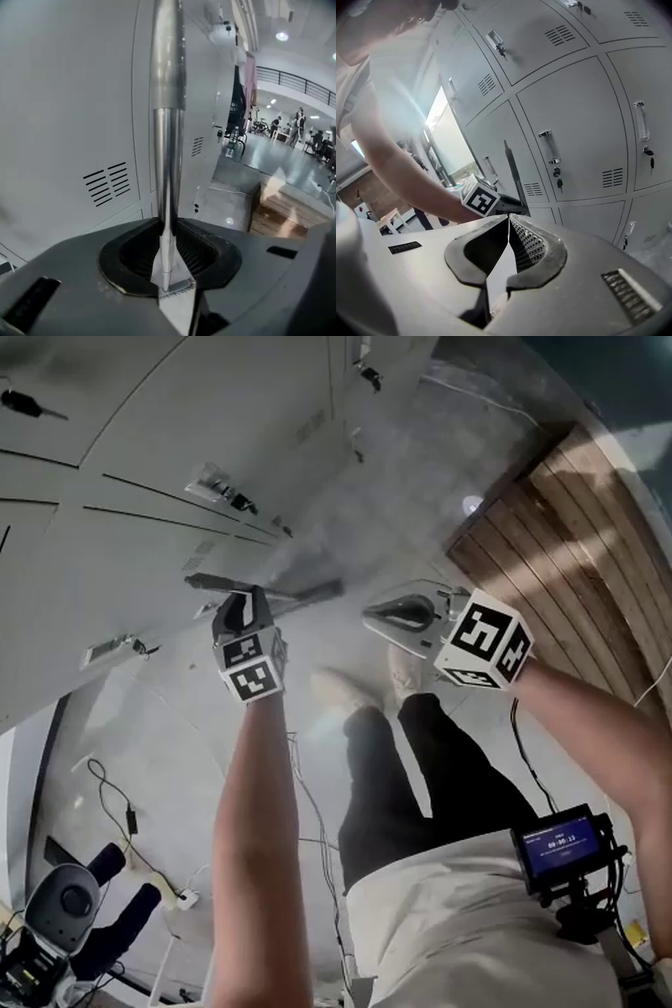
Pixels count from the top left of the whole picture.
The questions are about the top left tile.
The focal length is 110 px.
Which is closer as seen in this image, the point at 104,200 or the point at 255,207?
the point at 104,200

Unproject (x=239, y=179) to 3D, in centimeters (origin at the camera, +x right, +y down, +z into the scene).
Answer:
(76.6, 12.0, 100.8)

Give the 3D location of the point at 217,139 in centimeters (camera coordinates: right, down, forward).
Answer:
(24.1, -14.2, 48.3)

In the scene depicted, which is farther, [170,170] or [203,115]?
[203,115]

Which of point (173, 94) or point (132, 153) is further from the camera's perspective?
point (132, 153)

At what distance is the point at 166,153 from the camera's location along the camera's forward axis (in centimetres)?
7.6

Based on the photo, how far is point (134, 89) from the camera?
0.399ft

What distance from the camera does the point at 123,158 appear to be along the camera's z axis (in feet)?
0.502

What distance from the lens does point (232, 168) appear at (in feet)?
3.374

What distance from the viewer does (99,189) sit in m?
0.139

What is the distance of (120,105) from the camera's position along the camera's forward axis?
0.117 m

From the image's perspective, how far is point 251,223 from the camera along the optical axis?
2.115 feet

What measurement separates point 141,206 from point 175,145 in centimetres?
20.0

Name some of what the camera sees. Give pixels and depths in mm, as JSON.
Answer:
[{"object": "handle", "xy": [167, 95], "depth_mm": 64}]

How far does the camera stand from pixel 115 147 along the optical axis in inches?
5.34

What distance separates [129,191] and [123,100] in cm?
14.8

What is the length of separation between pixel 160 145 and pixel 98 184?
11.9cm

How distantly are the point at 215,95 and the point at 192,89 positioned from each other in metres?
0.155
